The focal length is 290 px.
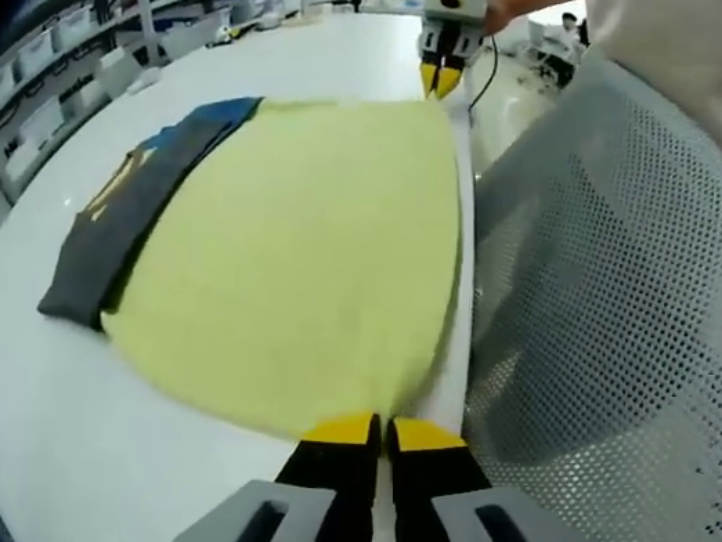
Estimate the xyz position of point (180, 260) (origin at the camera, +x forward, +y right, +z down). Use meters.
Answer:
(0.196, -0.140, -0.010)

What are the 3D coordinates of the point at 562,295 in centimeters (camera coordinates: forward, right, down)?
(12.3, 10.1, 1.1)

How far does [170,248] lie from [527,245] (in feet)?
0.866

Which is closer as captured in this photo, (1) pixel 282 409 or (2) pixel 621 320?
(2) pixel 621 320

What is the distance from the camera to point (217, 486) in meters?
0.112

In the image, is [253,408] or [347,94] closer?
[253,408]

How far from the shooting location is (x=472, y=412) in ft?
0.477

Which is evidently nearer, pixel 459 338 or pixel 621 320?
pixel 621 320

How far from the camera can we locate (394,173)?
0.810 ft

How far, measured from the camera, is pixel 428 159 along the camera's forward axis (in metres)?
0.261

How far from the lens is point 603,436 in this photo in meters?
0.070

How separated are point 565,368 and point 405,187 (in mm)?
182

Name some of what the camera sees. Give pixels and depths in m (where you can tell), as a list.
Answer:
- flat pale-yellow cloth garment [300,252]: 0.198 m
- white table [65,411]

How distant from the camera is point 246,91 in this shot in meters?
0.397

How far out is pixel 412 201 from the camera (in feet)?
0.741

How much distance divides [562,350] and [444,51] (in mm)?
358

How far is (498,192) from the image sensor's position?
8.43 inches

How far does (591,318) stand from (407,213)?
15.0 centimetres
